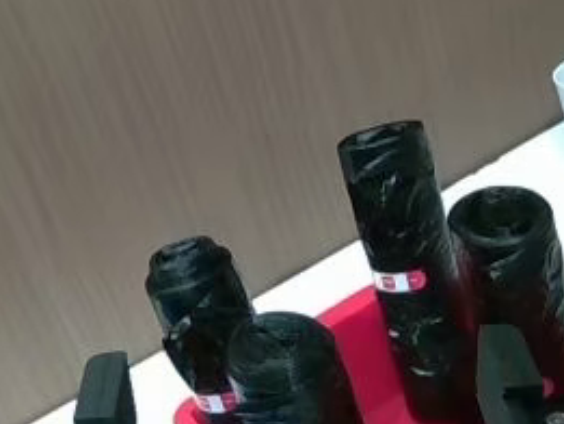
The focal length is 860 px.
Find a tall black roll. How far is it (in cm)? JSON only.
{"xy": [387, 165], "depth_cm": 42.1}
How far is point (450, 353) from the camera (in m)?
0.442
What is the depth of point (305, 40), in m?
0.619
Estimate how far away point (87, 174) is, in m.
0.561
